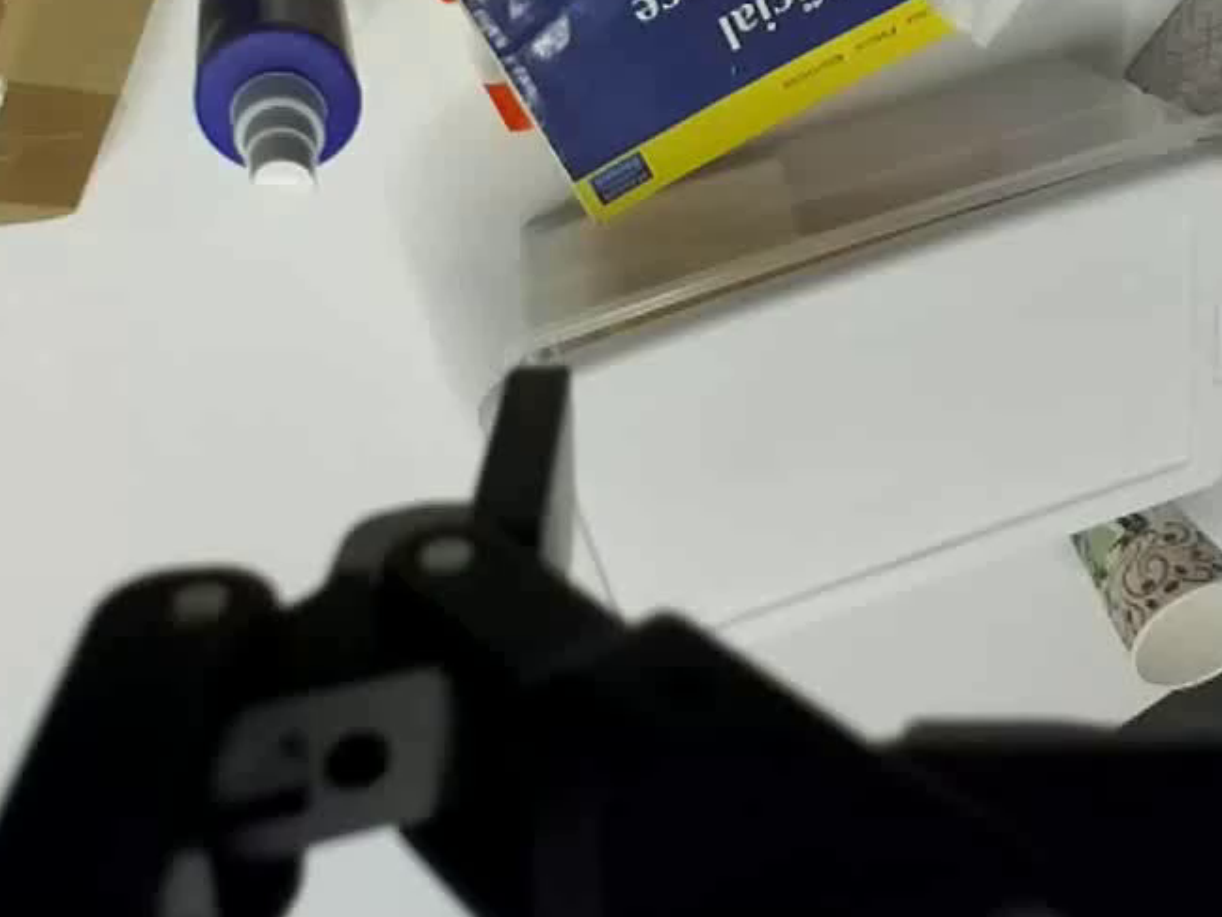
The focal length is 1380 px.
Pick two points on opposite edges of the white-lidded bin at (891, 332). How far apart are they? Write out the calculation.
Actual size: about 22.1 cm
Edges: (843, 121), (975, 563)
Size in the image = sqrt((975 - 843)^2 + (563 - 121)^2) = 461 px
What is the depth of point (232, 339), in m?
0.648
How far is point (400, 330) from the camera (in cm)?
67.0
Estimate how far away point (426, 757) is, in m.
0.116
